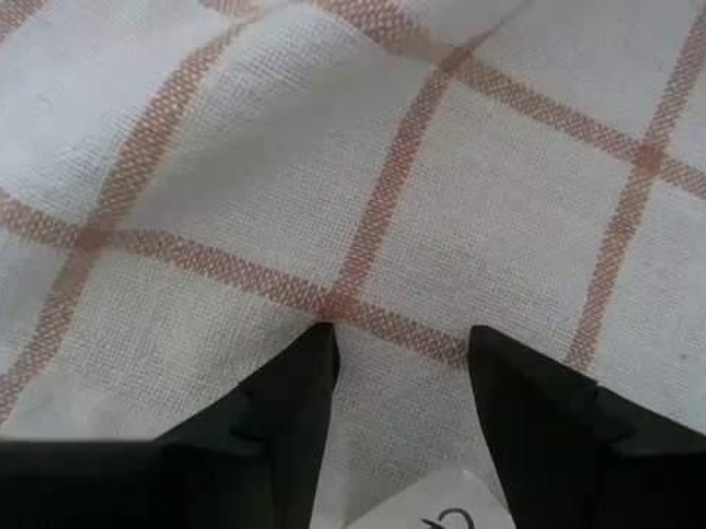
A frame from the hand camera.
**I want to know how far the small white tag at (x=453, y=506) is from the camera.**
107mm.

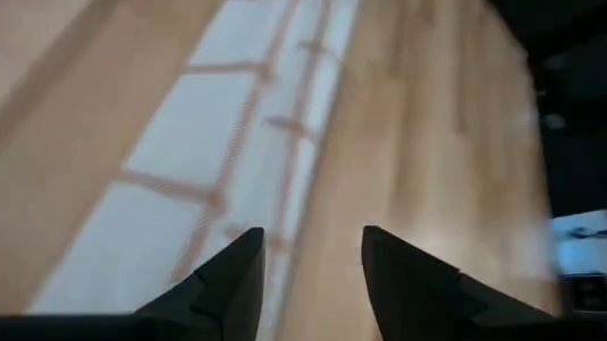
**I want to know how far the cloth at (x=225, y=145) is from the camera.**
185mm.

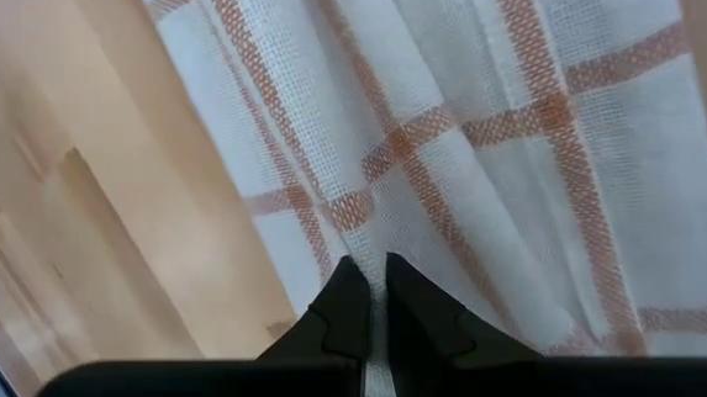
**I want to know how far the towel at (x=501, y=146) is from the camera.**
106mm.

